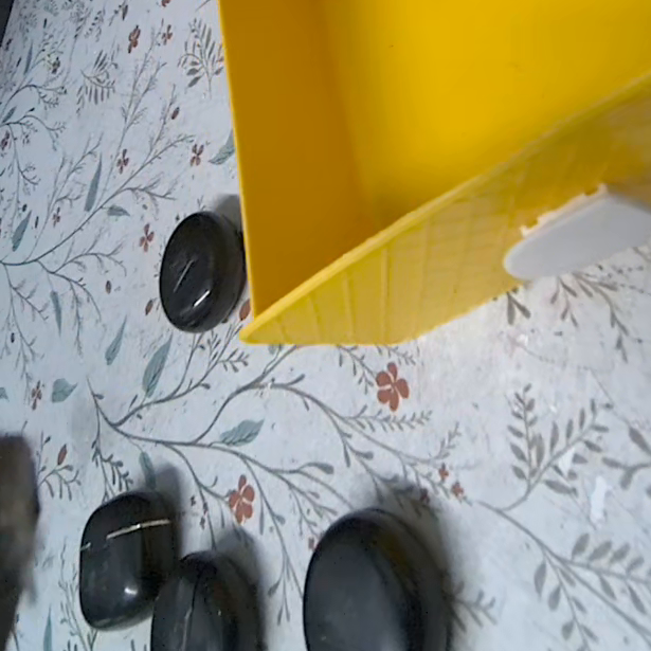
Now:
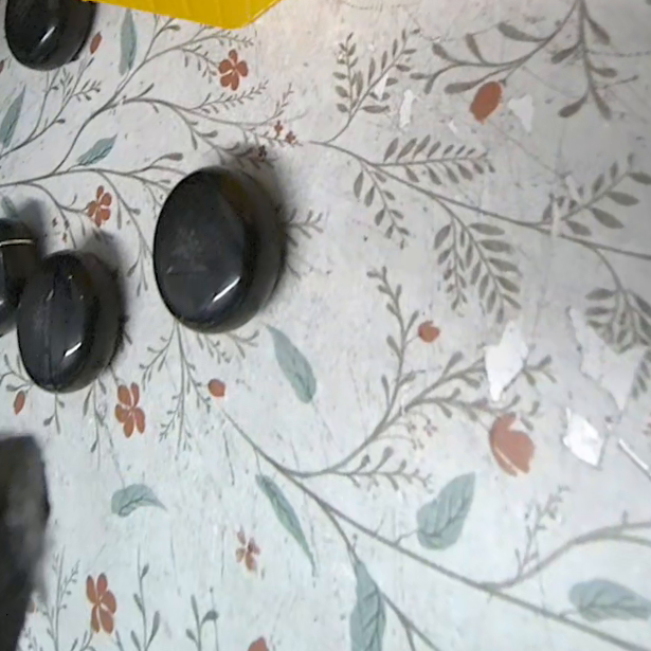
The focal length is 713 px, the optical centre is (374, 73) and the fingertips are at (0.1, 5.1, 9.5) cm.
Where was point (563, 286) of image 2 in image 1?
out of view
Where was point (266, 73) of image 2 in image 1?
[429, 402]
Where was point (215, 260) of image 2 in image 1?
[374, 646]
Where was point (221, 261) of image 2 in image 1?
[381, 645]
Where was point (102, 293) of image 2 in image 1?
[240, 613]
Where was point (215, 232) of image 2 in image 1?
[374, 609]
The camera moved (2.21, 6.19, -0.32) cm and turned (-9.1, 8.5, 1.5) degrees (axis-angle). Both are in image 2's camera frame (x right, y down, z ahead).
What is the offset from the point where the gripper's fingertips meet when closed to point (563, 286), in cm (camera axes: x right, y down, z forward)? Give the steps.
In image 1: out of view, so can't triangulate
Depth by eye: about 17.6 cm
Right of the camera: about 4.7 cm
Down from the camera: about 4.9 cm
From the fingertips = (right, down, depth) - fingertips = (4.7, 4.9, 17.6) - (0.1, 5.1, 9.5) = (4.6, -0.2, 8.1) cm
Would the fingertips close on that exact spot? no
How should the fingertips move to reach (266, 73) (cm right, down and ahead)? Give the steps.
In image 1: (429, 402)
Lens distortion: small, but non-square pixels can throw off triangulation
Depth by eye: about 25.0 cm
Right of the camera = (x - centre x) * depth / focal length = (266 - 374) * 25.0 / 713 = -3.8 cm
Down from the camera = (y - centre y) * depth / focal length = (73 - 73) * 25.0 / 713 = 0.0 cm
From the fingertips = (right, down, depth) - fingertips = (-3.8, 0.0, 25.0) - (0.1, 5.1, 9.5) = (-3.9, -5.1, 15.5) cm
Would the fingertips close on that exact spot? no
